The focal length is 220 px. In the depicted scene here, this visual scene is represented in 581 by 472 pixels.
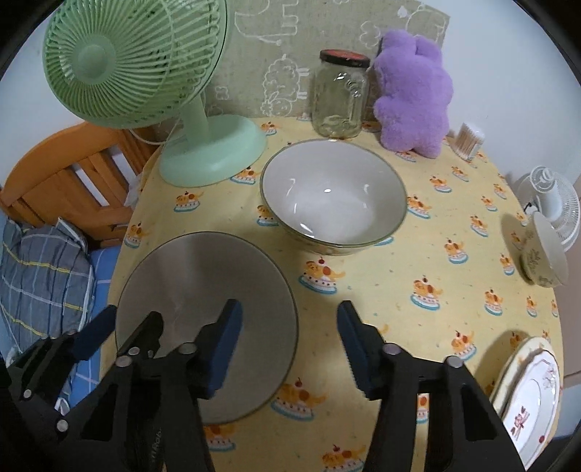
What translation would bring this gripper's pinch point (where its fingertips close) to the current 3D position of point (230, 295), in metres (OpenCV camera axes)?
(-0.043, -0.002, 0.027)

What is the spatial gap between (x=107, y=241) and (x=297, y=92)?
78.8 cm

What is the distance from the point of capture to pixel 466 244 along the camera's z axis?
0.226m

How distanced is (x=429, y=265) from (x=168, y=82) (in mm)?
311

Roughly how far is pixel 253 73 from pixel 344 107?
0.169 metres

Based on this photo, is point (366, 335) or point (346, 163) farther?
point (346, 163)

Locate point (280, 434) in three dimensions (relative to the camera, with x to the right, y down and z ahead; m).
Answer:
(-0.007, 0.154, 0.139)

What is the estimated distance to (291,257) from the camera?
220 millimetres

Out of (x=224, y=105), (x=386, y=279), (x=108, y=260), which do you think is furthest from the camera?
(x=108, y=260)

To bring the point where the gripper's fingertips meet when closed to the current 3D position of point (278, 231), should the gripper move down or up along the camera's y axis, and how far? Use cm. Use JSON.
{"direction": "up", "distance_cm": 5.5}

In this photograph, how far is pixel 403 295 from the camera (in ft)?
0.652

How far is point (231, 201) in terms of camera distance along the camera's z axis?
25.6cm

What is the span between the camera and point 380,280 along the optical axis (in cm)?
20.7

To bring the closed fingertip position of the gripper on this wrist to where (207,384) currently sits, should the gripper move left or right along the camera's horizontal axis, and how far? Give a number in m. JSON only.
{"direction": "left", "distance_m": 0.029}

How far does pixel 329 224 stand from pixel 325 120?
0.616 feet

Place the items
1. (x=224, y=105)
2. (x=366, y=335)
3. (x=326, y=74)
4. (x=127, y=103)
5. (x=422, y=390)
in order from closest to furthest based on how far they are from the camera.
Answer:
(x=422, y=390) → (x=366, y=335) → (x=127, y=103) → (x=326, y=74) → (x=224, y=105)

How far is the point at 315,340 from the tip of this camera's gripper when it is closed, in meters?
0.070

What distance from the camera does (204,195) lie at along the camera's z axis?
0.857 ft

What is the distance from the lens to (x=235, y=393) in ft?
0.360

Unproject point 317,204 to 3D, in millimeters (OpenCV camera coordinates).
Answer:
(29, -44, 222)

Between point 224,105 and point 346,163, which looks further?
point 224,105

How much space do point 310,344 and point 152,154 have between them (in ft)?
1.466

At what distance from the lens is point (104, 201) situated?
481 millimetres

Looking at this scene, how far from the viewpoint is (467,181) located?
0.944ft

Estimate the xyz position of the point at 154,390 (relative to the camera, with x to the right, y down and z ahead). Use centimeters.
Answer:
(-5.3, 5.6, 6.3)

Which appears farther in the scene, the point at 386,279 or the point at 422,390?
the point at 386,279

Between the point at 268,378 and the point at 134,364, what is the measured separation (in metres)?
0.073
